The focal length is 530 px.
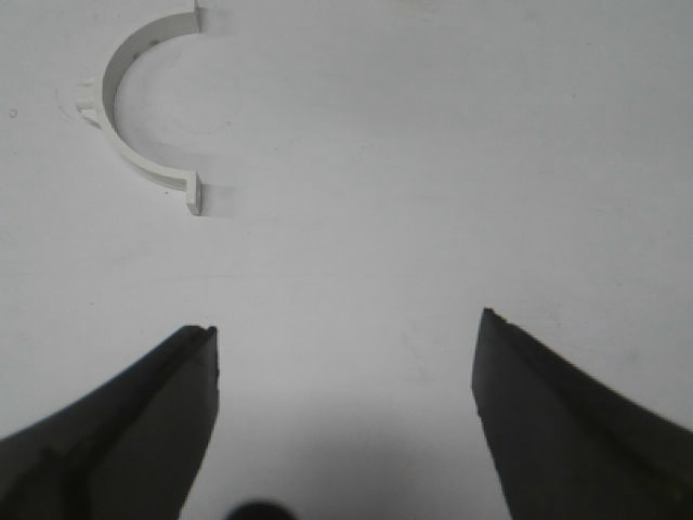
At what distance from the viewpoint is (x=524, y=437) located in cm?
9.5

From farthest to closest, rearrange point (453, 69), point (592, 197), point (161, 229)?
1. point (453, 69)
2. point (592, 197)
3. point (161, 229)

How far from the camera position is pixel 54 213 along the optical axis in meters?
0.32

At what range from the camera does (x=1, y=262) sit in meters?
0.31

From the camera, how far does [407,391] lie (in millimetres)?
305

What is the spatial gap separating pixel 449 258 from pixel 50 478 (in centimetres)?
28.7

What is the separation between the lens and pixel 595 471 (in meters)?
0.07

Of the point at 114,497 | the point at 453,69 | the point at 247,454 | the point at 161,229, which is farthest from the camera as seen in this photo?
the point at 453,69

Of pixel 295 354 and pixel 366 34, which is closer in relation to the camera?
pixel 295 354

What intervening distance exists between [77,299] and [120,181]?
7.5 cm

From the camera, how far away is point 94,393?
8.3 cm

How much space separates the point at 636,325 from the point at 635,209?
76 mm

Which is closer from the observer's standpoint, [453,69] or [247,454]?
[247,454]

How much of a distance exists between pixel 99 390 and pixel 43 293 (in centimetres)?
25.8

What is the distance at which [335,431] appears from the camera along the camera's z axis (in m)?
0.30

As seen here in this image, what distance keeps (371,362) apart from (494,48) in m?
0.24

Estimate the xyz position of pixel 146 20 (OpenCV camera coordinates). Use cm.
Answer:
(-13.1, -14.0, 34.8)

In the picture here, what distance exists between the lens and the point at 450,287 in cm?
32.5

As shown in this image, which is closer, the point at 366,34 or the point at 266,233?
the point at 266,233

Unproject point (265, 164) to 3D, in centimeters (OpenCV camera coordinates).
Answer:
(-5.2, -4.6, 34.0)

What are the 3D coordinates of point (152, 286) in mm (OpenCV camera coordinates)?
(-114, 30, 311)

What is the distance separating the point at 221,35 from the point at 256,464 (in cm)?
27.4

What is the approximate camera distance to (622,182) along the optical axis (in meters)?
0.36
